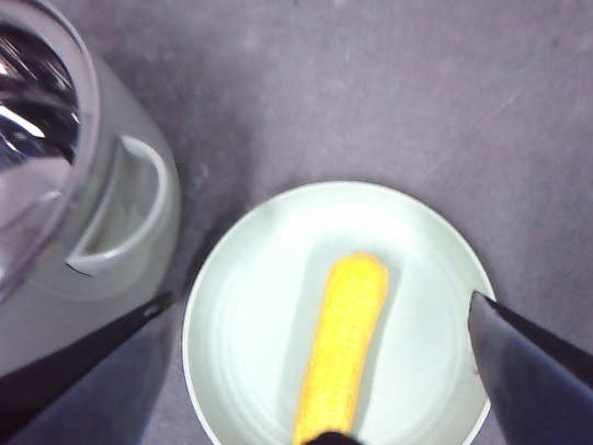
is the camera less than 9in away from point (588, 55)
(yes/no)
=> No
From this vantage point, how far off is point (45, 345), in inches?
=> 10.5in
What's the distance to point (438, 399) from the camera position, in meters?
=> 0.310m
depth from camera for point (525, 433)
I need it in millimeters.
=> 99mm
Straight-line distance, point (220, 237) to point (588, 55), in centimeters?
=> 33.0cm
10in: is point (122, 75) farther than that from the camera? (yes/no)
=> Yes
